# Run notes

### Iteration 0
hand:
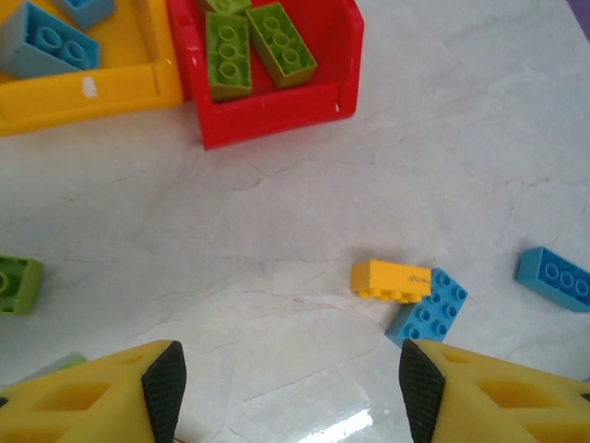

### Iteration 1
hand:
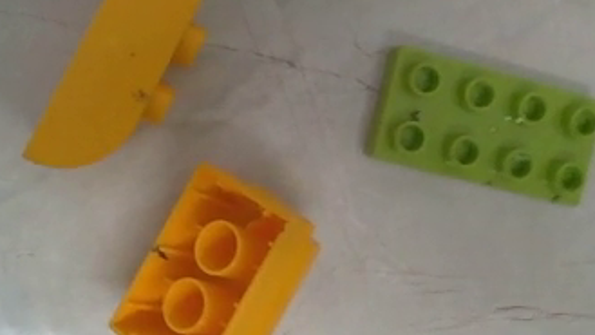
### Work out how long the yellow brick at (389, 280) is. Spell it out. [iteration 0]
six centimetres

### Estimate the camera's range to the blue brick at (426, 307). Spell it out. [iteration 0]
twenty-six centimetres

